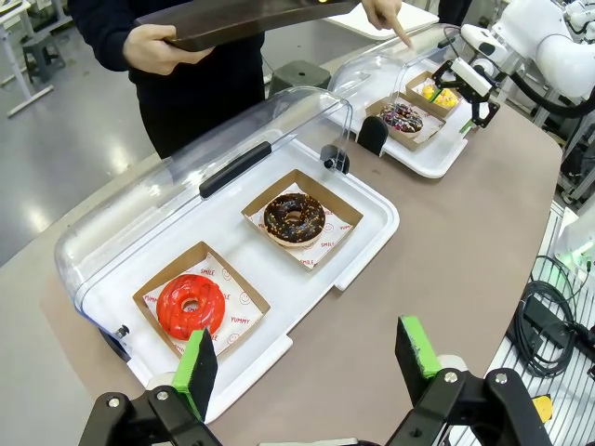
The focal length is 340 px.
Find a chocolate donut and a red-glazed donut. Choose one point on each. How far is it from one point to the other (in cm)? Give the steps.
Chocolate donut: pixel (294, 216), depth ~ 50.5 cm
Red-glazed donut: pixel (187, 288), depth ~ 42.1 cm
Difference across the image ~ 17.0 cm
Depth difference = 50.5 - 42.1 = 8.4 cm
Distance = sqrt(difference across the image**2 + depth difference**2) = sqrt(17.0**2 + 8.4**2) = 19.0 cm
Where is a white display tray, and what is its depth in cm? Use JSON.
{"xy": [292, 288], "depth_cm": 47.0}
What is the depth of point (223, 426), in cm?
36.3
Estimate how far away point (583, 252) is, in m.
0.663
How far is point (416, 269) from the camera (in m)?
0.507
